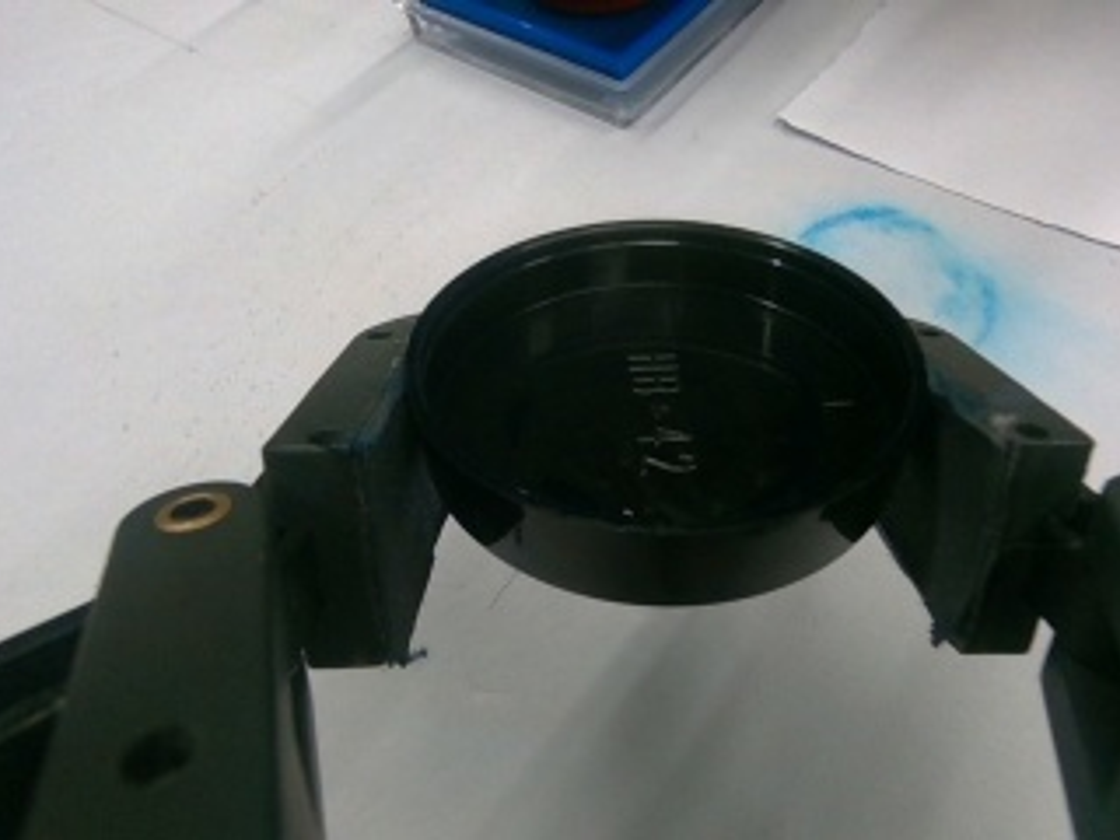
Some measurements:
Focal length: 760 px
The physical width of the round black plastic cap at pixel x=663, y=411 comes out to 5.9 centimeters.
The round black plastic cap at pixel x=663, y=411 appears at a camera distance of 10.5 centimeters.
